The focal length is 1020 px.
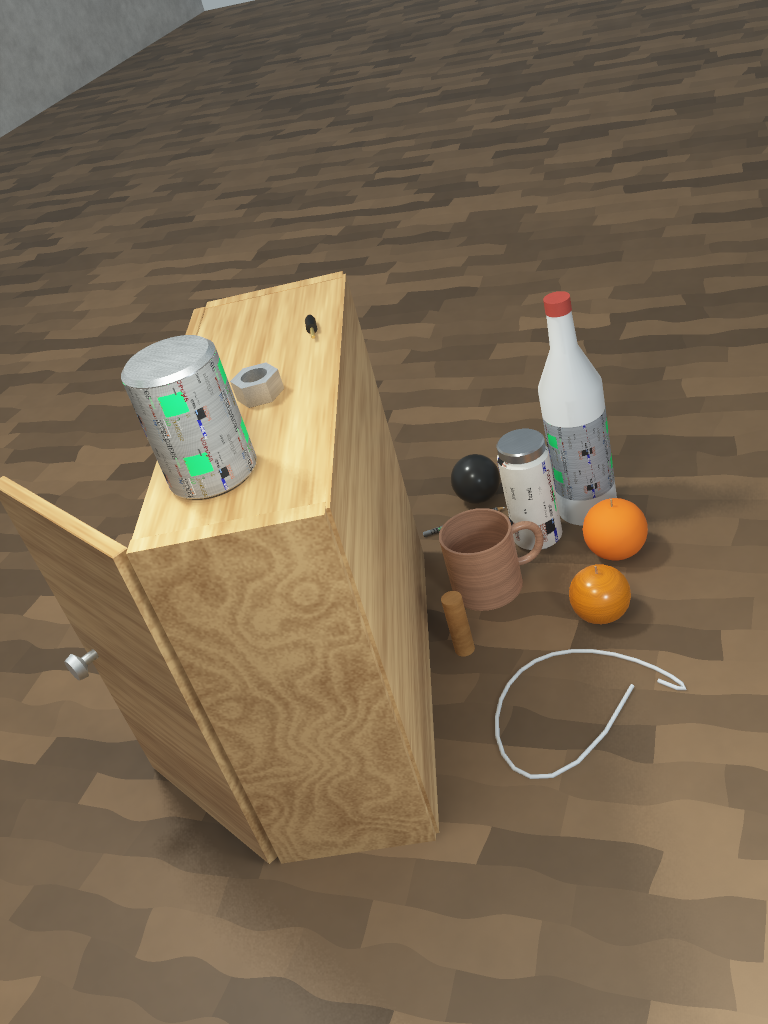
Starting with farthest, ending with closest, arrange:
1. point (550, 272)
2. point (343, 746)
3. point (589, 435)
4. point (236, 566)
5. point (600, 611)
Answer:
point (550, 272)
point (589, 435)
point (600, 611)
point (343, 746)
point (236, 566)

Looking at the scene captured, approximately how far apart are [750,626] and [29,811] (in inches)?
32.11

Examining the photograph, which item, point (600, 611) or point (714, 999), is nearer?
point (714, 999)

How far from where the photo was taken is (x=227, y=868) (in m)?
1.00

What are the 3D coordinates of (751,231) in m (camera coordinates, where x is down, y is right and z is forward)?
(-0.507, 0.665, 1.837)

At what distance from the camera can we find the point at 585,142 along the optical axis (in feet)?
7.93

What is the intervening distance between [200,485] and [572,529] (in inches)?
25.03

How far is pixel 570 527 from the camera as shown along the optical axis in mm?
1295

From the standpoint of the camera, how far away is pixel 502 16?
367.7 cm

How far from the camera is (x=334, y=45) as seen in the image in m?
3.97

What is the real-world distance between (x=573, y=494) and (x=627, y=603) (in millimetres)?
193

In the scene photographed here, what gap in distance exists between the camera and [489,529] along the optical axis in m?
1.24

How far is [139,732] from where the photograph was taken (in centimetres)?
107.2

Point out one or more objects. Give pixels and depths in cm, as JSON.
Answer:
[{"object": "ball", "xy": [475, 478], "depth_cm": 133.8}]

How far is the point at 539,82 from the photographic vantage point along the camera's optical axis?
2903mm

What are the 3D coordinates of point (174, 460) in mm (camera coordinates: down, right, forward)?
(-39, -160, 773)

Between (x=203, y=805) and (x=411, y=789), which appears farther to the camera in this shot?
(x=203, y=805)

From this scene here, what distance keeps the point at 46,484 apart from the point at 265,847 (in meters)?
0.94
